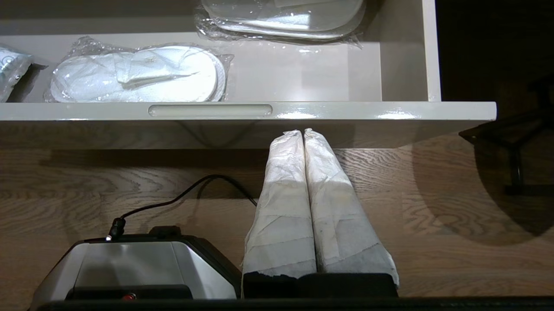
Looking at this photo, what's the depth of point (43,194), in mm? 856 mm.
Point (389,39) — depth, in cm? 43.5 cm.
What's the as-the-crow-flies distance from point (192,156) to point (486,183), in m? 0.898 m.
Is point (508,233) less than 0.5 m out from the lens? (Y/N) N.
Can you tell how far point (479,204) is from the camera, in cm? 82.3 cm.
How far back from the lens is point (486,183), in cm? 83.0 cm.
